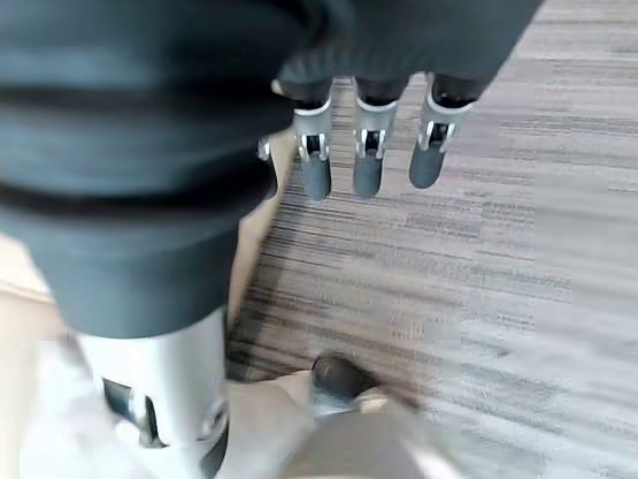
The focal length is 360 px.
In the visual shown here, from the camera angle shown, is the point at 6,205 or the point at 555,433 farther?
the point at 555,433

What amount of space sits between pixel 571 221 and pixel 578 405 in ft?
0.951

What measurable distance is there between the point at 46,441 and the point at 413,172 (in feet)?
1.167

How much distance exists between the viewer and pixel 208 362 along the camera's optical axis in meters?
0.074

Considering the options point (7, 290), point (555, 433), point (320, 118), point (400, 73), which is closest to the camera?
point (400, 73)

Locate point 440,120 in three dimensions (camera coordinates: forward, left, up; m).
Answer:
(0.144, -0.046, 0.044)

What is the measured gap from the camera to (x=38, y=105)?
4.4 centimetres

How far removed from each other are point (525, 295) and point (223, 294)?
641 mm

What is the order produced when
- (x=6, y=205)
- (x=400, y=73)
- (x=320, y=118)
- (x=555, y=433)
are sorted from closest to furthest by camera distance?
(x=6, y=205)
(x=400, y=73)
(x=320, y=118)
(x=555, y=433)

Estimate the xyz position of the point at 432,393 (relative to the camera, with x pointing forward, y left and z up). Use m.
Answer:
(0.572, -0.180, -0.245)

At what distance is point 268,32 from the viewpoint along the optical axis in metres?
0.054

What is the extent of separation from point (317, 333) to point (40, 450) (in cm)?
43.0

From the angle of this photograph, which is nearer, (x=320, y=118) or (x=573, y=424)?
(x=320, y=118)

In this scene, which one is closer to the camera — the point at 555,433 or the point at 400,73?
the point at 400,73

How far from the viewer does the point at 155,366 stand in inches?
2.57

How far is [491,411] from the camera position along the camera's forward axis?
549 millimetres

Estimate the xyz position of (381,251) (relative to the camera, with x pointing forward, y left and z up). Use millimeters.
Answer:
(678, -114, -24)

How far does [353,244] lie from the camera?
69.5 cm

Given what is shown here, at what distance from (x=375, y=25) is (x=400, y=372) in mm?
599

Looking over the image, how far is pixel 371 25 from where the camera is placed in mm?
65

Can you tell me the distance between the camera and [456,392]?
0.567m

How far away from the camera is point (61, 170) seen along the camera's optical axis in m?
0.049

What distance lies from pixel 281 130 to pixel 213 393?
0.189 ft
